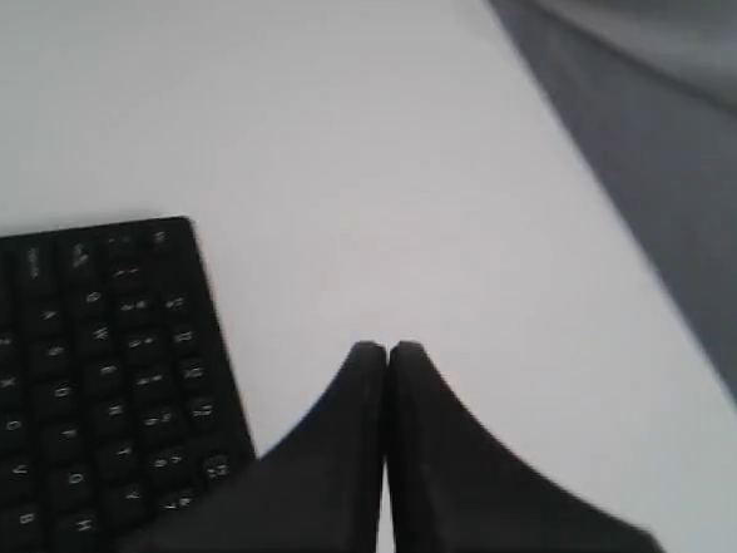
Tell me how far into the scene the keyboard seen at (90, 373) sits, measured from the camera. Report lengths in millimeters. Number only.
286
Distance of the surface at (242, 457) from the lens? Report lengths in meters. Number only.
0.297
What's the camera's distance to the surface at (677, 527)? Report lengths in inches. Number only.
15.5
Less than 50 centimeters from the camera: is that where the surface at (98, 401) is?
yes
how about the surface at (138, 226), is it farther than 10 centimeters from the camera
yes
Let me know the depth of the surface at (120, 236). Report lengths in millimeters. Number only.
322
